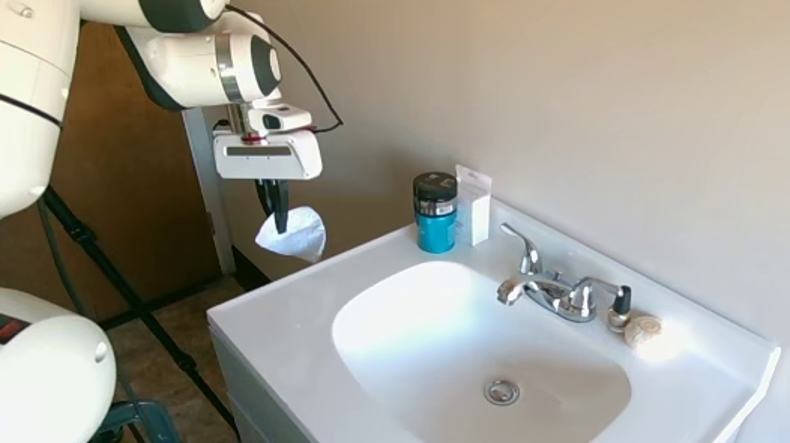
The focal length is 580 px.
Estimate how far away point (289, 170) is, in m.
0.934
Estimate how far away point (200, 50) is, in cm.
78.5
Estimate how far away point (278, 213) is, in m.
0.988
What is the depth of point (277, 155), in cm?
93.4
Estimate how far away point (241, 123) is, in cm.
90.7
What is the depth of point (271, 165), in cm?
94.6
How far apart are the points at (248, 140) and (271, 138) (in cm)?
4.4
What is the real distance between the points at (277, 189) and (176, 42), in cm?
26.3
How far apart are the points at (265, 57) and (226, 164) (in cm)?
24.8
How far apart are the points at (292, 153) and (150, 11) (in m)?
0.485
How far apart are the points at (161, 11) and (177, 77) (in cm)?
38.6
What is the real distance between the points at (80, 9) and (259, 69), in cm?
36.9
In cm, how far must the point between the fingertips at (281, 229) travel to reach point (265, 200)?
5.6
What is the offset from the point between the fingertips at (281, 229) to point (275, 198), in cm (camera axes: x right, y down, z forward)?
0.2, -4.8, -3.5
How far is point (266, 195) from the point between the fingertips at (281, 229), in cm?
6.3
